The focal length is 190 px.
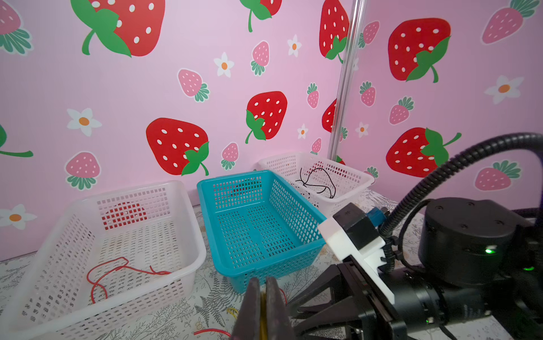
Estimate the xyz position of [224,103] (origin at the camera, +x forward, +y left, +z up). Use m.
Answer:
(0.626, 0.129, 0.229)

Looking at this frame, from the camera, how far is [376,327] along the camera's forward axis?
179 millimetres

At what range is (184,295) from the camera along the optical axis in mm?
372

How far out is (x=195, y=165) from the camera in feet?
2.116

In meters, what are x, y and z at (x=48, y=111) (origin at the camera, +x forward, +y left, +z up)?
(0.426, 0.483, 0.143)

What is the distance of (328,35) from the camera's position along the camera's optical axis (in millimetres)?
735

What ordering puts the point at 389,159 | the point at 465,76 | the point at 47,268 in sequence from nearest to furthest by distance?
the point at 47,268 → the point at 465,76 → the point at 389,159

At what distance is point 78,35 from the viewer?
0.412 metres

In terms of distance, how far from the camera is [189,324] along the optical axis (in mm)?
342

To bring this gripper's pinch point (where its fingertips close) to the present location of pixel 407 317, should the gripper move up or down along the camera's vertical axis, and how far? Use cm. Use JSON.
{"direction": "down", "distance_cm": 7.6}

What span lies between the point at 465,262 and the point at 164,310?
0.447 m

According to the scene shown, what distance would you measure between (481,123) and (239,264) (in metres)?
0.751

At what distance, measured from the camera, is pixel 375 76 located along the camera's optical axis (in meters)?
0.744

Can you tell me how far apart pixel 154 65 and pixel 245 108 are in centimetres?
28.5

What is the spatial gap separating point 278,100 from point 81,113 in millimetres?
578

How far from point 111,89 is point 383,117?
89.5cm

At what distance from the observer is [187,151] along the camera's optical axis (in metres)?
0.617

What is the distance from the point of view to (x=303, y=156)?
33.77 inches

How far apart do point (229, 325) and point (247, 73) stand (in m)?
0.641

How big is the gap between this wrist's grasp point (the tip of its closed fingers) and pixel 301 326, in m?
0.148

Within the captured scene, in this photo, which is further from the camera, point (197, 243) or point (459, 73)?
point (459, 73)

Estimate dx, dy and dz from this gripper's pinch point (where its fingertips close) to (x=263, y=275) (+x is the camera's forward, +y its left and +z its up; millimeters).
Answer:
(285, -1, -129)

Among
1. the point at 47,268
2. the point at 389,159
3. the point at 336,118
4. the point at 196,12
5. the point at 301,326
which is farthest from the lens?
the point at 336,118

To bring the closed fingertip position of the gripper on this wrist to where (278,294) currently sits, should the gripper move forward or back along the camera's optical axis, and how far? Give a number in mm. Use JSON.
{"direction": "back", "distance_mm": 17}

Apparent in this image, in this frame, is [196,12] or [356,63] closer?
[196,12]

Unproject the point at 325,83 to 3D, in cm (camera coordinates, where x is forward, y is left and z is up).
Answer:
(81.6, -26.8, 38.3)

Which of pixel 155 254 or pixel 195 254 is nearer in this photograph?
pixel 195 254
